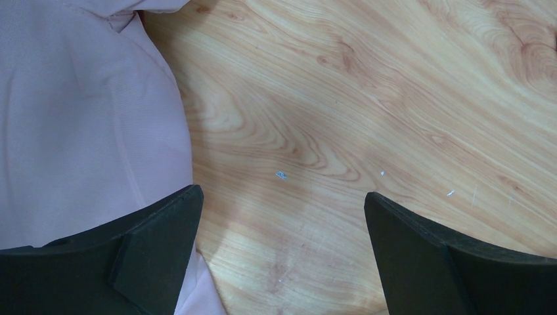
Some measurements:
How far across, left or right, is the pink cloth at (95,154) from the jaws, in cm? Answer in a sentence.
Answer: For the fingers to line up with the pink cloth at (95,154), the hand should shift 10.1 cm left.
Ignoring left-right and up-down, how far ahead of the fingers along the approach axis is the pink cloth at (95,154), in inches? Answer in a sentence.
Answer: Ignoring sideways offset, the pink cloth at (95,154) is ahead of the fingertips along the gripper's pointing direction by 0.7 in.
